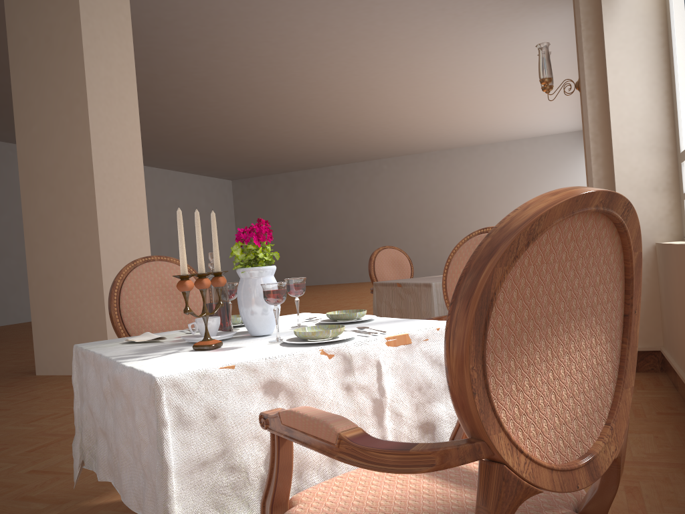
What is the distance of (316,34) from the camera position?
828 cm

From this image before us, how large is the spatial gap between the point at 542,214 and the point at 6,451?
3.26 m

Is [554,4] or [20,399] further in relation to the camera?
[554,4]

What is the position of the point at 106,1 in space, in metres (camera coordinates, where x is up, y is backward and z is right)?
(2.44, -5.49, -2.18)

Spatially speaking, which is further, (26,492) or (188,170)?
(188,170)

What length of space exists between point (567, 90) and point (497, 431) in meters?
13.2

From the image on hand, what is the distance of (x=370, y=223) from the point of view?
1970 cm

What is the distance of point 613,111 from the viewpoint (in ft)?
12.1

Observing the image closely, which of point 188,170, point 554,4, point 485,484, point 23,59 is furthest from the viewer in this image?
point 188,170

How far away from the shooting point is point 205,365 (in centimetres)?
113

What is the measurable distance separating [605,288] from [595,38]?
3.60m

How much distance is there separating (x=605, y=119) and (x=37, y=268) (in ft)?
16.1

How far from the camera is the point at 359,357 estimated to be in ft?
4.23

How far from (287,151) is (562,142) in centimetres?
806

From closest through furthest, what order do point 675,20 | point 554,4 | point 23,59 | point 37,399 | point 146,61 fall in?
point 675,20, point 37,399, point 23,59, point 554,4, point 146,61

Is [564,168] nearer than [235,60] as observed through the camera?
No

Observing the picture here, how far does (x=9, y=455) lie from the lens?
301 centimetres

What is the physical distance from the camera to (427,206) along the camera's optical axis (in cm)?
1897

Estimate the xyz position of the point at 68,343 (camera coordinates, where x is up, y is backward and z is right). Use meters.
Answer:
(-0.72, -5.38, -2.48)

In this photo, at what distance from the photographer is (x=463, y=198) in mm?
18535

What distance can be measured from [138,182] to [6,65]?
4505mm

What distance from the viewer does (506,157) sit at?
1801 cm

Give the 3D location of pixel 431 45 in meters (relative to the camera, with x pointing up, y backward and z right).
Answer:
(3.35, -9.08, 1.36)
